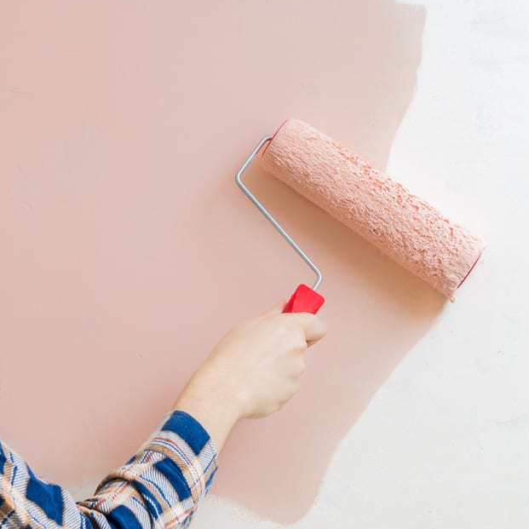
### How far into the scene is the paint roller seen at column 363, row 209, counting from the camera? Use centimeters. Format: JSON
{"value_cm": 86.9}

